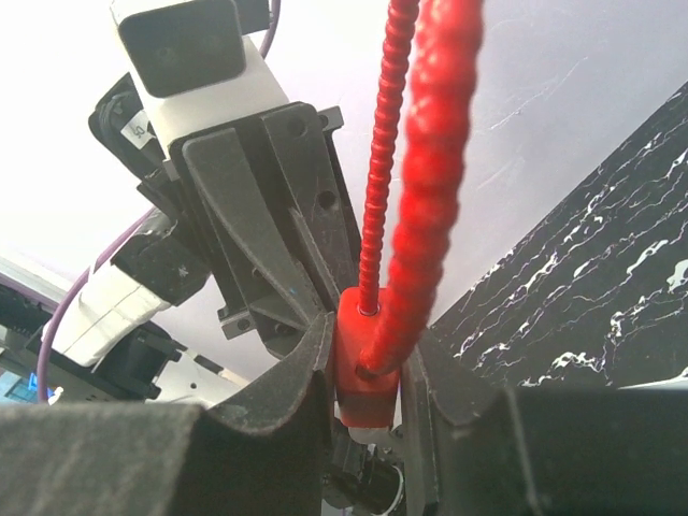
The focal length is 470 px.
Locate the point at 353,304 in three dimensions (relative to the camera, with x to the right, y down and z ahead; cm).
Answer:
(0.3, 1.3, 13.2)

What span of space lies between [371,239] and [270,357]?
0.808m

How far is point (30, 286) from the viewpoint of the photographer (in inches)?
30.36

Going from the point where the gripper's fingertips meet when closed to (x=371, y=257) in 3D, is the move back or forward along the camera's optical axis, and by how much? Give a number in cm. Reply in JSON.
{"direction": "back", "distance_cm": 3.2}

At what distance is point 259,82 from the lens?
20.6cm

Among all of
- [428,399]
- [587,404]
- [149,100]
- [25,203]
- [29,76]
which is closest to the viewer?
[587,404]

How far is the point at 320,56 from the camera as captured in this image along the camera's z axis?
0.649 meters

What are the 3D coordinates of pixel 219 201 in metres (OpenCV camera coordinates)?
(-0.048, -0.022, 0.186)

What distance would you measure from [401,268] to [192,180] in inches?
5.80

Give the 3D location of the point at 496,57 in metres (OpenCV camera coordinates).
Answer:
(0.213, -0.281, 0.638)

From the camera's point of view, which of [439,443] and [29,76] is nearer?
[439,443]

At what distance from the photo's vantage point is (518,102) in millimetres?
665

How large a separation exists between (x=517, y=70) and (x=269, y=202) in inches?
22.94

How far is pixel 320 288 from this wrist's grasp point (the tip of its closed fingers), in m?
0.034

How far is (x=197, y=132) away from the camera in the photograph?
19.8 cm

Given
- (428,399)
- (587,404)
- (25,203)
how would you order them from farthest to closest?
(25,203)
(428,399)
(587,404)

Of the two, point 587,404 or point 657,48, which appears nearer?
point 587,404

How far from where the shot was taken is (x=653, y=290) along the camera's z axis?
449mm

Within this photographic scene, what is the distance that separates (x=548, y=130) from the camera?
26.86 inches

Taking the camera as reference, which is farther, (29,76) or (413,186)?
(29,76)

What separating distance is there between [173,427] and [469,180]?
73.0cm

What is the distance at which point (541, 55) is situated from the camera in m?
0.635

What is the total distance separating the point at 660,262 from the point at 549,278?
0.148 m

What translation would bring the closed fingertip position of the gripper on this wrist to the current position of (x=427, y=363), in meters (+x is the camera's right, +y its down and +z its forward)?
(0.014, 0.003, -0.052)

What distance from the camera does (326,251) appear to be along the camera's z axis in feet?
0.602

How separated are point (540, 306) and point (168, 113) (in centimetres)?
51.4

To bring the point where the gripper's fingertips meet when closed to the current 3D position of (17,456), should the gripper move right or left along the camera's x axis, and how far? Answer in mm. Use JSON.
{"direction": "left", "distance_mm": 26}
